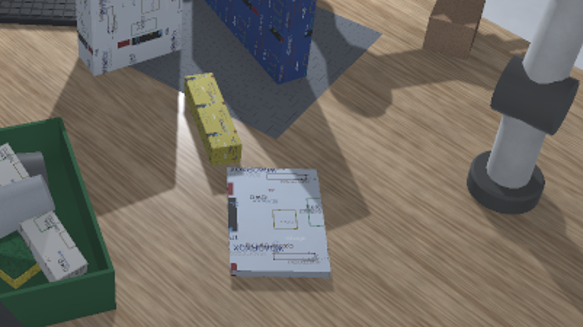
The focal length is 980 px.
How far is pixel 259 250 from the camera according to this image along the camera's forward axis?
1.32 metres

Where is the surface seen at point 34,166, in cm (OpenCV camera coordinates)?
(-35.1, 0.5, 131.0)

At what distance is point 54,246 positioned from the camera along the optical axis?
121.4 centimetres

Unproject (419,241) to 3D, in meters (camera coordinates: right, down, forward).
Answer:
(0.176, 0.108, 1.384)

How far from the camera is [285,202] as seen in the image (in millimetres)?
1394

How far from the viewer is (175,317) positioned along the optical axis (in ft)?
4.09

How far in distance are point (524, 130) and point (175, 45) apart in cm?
60.0

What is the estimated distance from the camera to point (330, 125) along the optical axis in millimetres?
1542

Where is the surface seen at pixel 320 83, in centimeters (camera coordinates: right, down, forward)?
(4.8, -13.2, 161.5)

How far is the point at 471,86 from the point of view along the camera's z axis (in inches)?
64.86

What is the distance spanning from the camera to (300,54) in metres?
1.58

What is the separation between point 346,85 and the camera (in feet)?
5.31

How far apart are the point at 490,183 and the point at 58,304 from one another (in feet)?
2.08

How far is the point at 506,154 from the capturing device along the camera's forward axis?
139.4 cm
